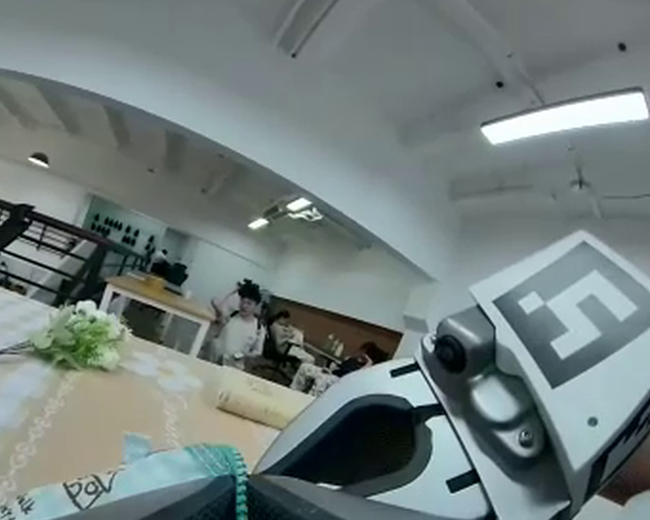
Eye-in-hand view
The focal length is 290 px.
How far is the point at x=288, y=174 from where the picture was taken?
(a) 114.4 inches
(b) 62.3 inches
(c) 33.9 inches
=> a
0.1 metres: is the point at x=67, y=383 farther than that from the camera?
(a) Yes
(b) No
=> a
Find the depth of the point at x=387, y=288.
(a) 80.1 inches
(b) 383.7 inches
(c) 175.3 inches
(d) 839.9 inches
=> c
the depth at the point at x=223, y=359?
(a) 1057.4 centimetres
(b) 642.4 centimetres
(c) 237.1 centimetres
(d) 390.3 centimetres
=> c
